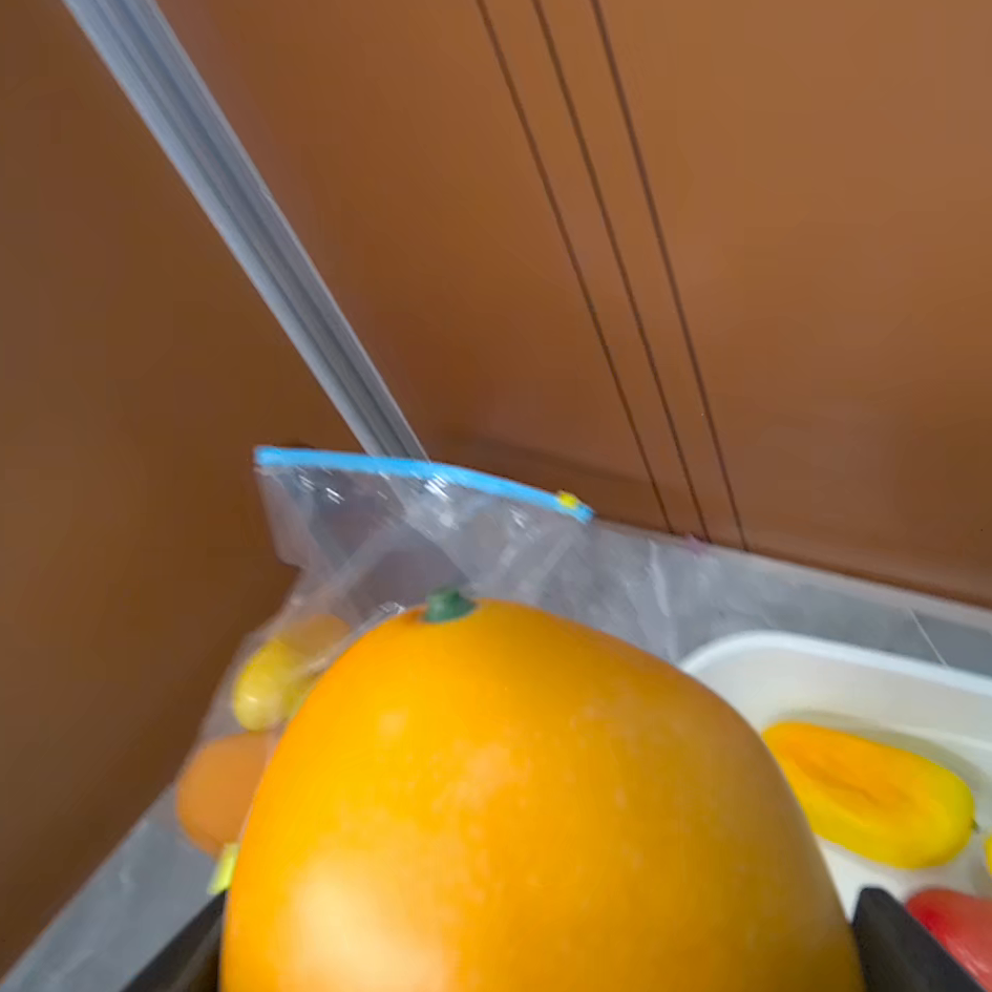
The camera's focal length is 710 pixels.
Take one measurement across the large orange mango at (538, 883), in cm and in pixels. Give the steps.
Physical size: about 6.7 cm
Edges: (232, 883), (830, 883)
Size in the image = 830 - 232 = 598 px
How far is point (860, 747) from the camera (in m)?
0.399
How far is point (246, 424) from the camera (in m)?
0.701
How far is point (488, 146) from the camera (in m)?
0.460
